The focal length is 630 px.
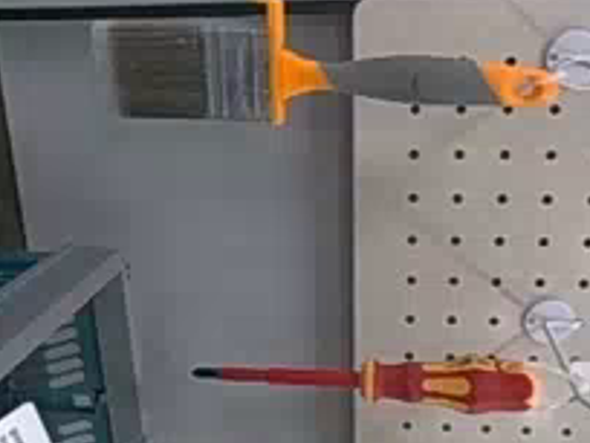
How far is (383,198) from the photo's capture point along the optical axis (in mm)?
416

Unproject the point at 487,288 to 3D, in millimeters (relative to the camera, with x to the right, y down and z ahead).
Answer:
(132, 46, 422)

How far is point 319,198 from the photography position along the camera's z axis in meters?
0.45

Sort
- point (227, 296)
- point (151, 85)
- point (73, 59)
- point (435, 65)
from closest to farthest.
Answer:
1. point (435, 65)
2. point (151, 85)
3. point (73, 59)
4. point (227, 296)

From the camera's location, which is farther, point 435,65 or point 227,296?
point 227,296

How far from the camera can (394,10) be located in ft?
1.25

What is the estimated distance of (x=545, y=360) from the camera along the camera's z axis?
1.410ft

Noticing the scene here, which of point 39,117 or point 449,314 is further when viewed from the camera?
point 39,117

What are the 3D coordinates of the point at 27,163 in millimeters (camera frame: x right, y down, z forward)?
(-200, -43, 483)

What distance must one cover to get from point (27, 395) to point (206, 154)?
7.70 inches

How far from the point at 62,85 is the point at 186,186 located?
0.11 meters

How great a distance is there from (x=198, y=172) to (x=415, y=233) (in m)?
0.16

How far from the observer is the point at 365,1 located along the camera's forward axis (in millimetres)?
383

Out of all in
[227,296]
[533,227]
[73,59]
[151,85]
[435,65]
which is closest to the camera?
[435,65]

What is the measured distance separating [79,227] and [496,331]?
319 mm

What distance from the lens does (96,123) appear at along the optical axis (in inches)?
18.21

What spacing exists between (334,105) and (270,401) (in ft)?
0.79

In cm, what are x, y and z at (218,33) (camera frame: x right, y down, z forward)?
(-3.8, -9.4, 31.8)

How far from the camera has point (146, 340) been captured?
50.8 cm

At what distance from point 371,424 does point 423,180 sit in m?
0.19

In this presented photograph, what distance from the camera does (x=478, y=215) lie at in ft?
1.34

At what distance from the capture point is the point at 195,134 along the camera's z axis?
452 millimetres

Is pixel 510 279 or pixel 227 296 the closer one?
pixel 510 279
